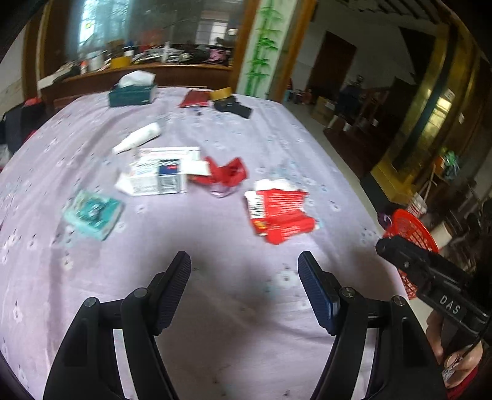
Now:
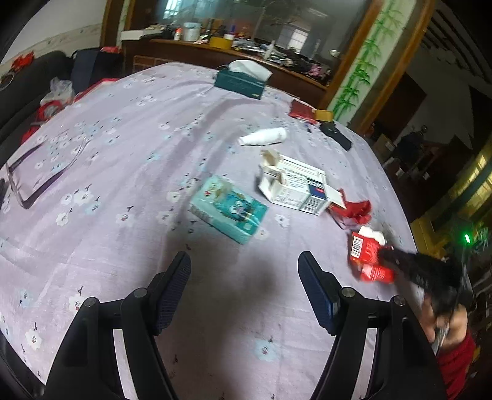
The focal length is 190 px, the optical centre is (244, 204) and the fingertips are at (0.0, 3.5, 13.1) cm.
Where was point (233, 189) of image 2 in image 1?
[93, 196]
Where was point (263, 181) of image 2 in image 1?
[121, 179]
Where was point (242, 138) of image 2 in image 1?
[114, 148]
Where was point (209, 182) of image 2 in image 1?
[77, 197]
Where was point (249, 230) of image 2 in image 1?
[98, 226]
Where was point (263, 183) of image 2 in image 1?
[121, 181]
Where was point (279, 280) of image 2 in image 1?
[133, 265]
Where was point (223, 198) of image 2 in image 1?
[84, 206]
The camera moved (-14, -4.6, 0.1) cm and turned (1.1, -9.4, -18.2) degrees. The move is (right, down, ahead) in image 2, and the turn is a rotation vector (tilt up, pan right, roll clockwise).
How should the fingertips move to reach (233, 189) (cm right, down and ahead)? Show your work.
In image 1: (93, 196)
Lens distortion: too large to triangulate
Depth by eye ≈ 22.0 cm
Right of the camera = (x - centre x) * depth / focal length = (233 - 244) * 22.0 / 190 = -1.3 cm
Down from the camera = (y - centre y) * depth / focal length = (189 - 204) * 22.0 / 190 = -1.7 cm
Offset = (right, down, depth) - fingertips = (-1.3, -1.7, 22.0) - (0.0, 3.5, 13.1) = (-1.3, -5.2, 8.9) cm
Between the fingers? no
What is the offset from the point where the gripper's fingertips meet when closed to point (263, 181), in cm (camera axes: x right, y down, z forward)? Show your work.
In image 1: (121, 179)
Lens distortion: too large to triangulate
Depth by eye ≈ 24.0 cm
Right of the camera = (x - centre x) * depth / focal length = (263 - 244) * 24.0 / 190 = 2.4 cm
Down from the camera = (y - centre y) * depth / focal length = (181 - 204) * 24.0 / 190 = -2.9 cm
Offset = (right, down, depth) - fingertips = (2.4, -2.9, 24.0) - (0.0, 3.5, 13.1) = (2.4, -6.4, 10.9) cm
Between the fingers? no
